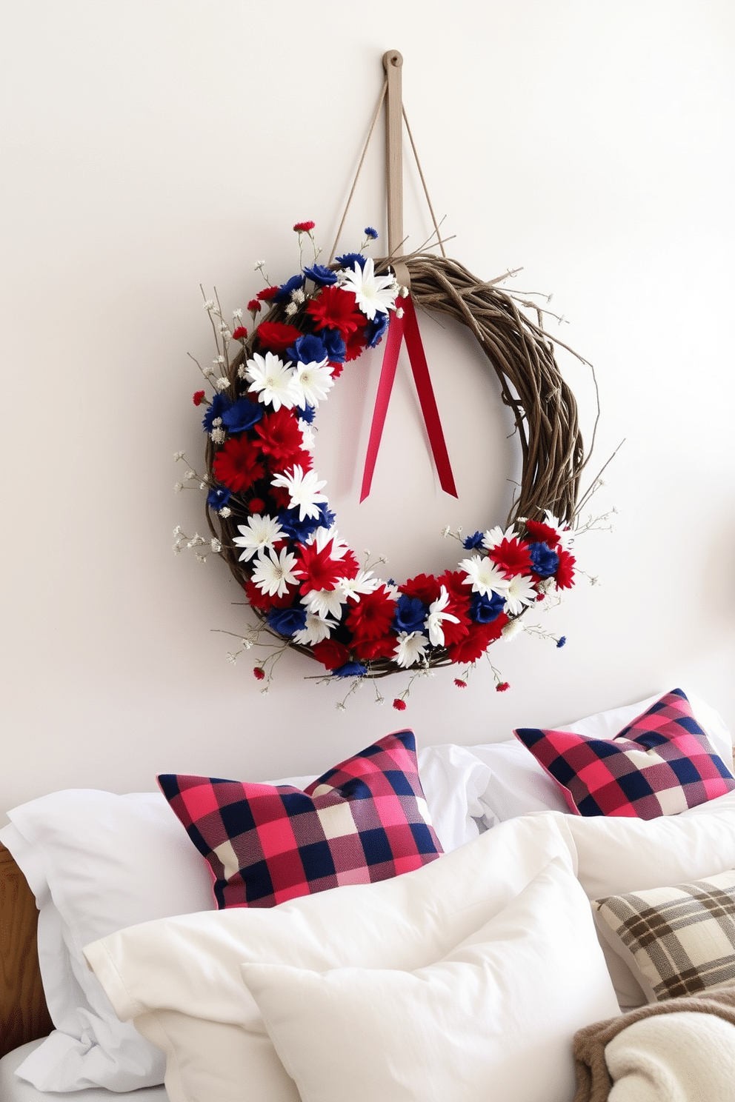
direct distance the ribbon tail at (427, 398)–the plaid pillow at (310, 826):
0.63 m
measured distance the floral arrangement on wreath at (303, 519) to the red ribbon at (424, 397):
0.30 m
the floral arrangement on wreath at (303, 519) - width:
0.44 m
